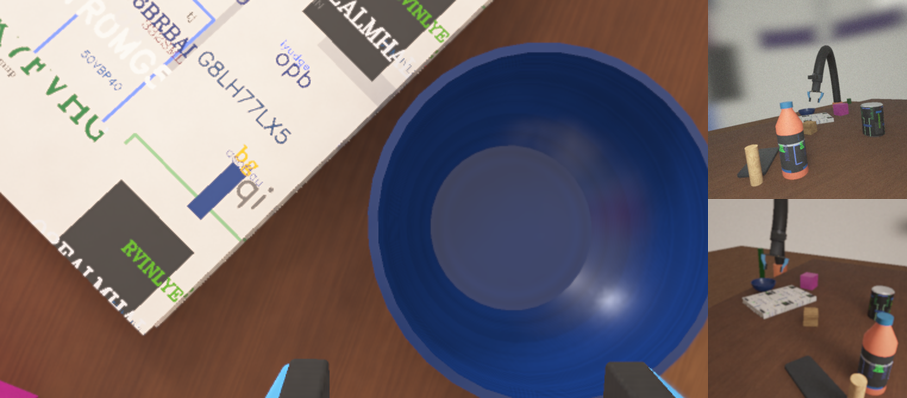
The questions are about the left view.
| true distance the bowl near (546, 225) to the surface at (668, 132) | 0.052 m |
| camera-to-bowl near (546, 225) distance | 0.234 m |
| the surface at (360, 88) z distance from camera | 0.217 m |
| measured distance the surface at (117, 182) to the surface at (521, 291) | 0.145 m |
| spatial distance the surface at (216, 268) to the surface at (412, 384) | 0.082 m |
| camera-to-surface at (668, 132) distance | 0.208 m |
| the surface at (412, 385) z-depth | 0.230 m |
